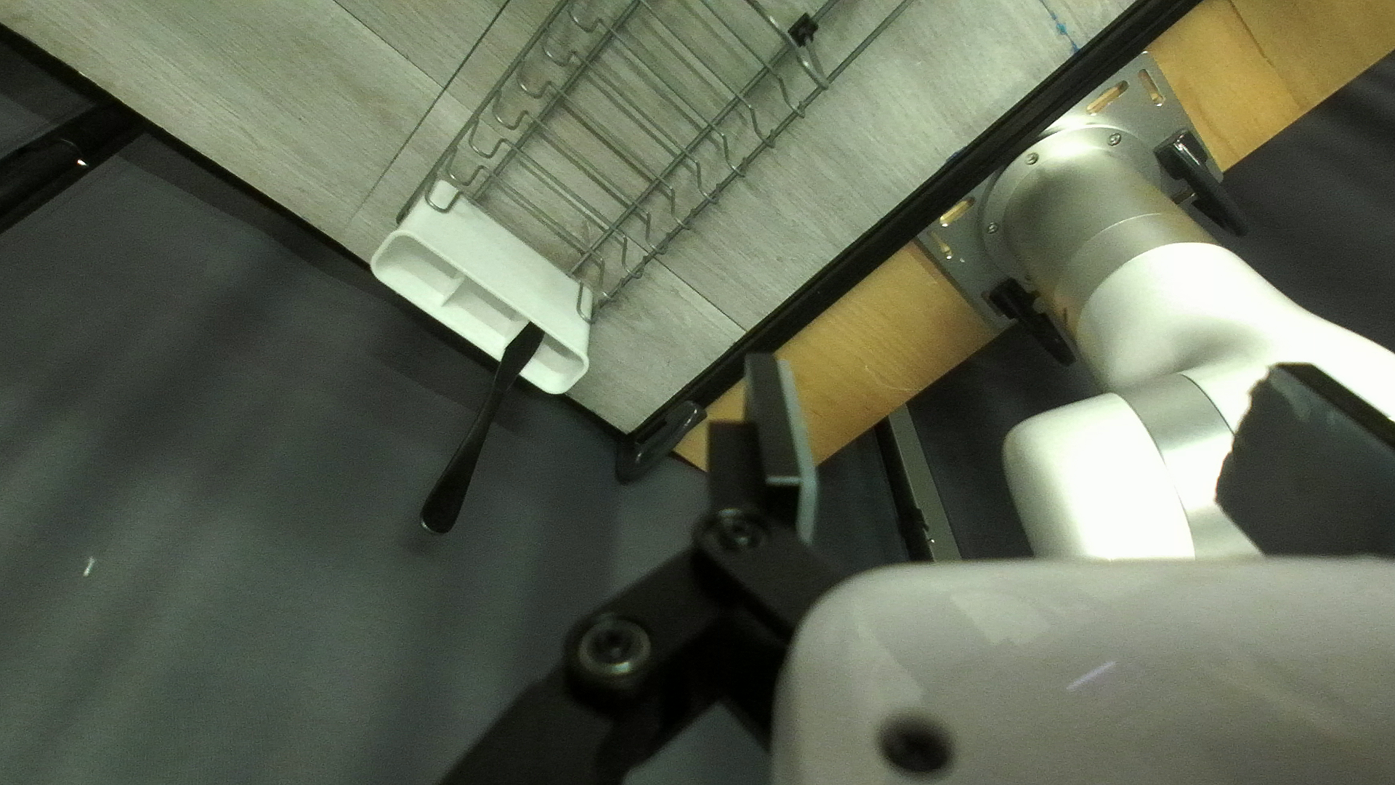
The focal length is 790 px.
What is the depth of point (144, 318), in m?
0.527
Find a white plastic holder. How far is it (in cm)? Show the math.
Position in the image: (513, 277)
Endpoints: (401, 222), (589, 362)
Apparent size = √((589 - 401)² + (362 - 222)²) = 234 px
Real size ≈ 15.2 cm
Distance = focal length × real size / apparent size = 790 × 15.2 / 234 = 51.3 cm
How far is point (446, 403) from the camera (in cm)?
63.6
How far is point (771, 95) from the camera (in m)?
0.537
